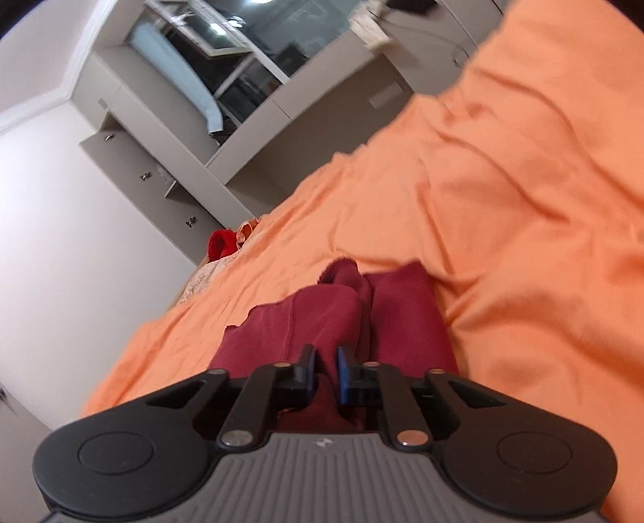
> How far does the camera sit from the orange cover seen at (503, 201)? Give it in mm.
194 mm
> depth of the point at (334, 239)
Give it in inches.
17.0 in
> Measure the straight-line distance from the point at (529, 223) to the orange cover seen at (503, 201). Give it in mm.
29 mm
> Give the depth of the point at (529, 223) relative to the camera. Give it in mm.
175 mm
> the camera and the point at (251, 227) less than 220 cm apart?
yes
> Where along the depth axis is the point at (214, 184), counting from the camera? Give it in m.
2.011 m
